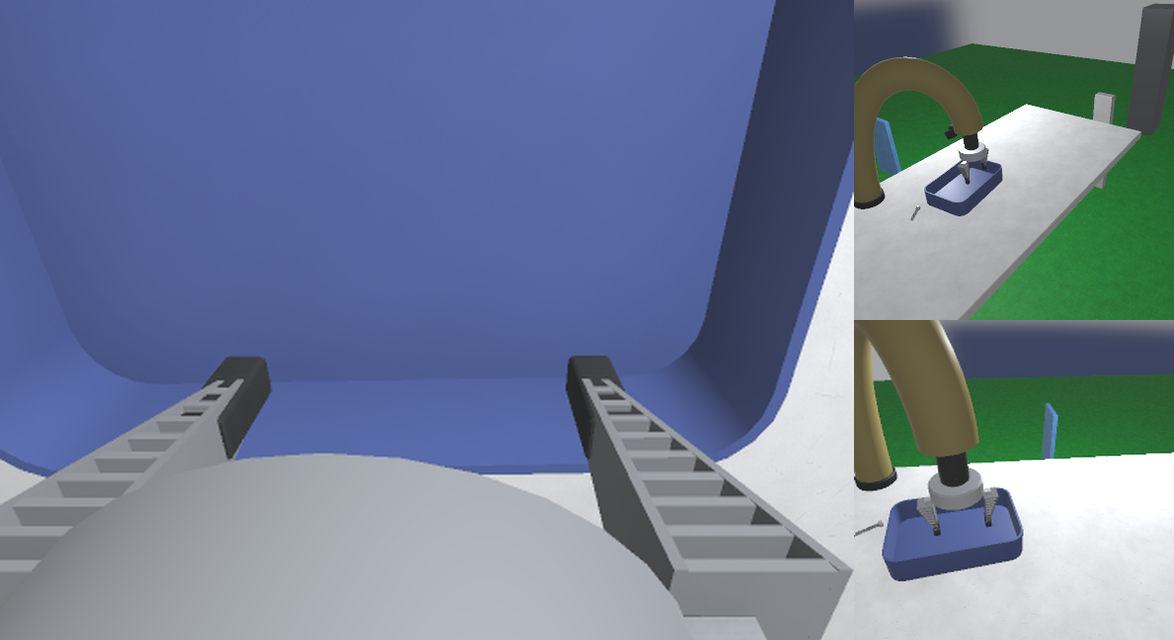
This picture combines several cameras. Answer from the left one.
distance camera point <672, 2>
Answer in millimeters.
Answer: Roughly 131 mm.
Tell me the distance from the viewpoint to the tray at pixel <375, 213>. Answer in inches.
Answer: Roughly 6.3 in from the viewpoint.
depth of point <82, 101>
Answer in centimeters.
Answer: 15.2 cm or so.
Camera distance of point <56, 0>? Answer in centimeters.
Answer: It's about 14.1 cm away.
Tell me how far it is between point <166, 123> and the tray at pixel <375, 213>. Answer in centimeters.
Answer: They're about 6.2 cm apart.
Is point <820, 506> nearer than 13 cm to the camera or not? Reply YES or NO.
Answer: NO
